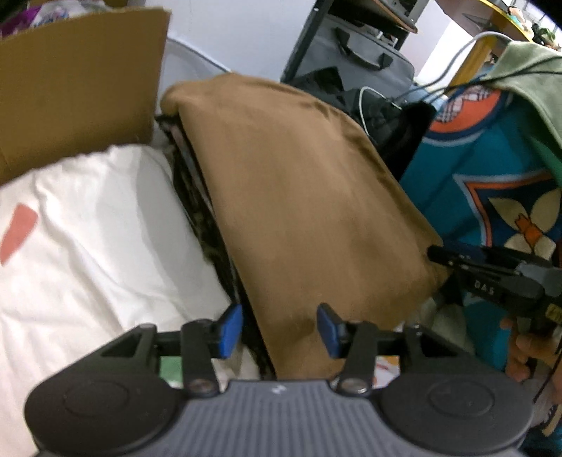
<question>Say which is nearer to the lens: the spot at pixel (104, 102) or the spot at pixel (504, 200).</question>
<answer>spot at pixel (104, 102)</answer>
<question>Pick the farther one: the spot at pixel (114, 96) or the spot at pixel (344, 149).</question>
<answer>spot at pixel (344, 149)</answer>
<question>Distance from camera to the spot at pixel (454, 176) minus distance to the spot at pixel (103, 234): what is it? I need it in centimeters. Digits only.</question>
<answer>8.1</answer>
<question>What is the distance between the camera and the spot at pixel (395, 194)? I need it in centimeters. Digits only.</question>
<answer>31.3</answer>
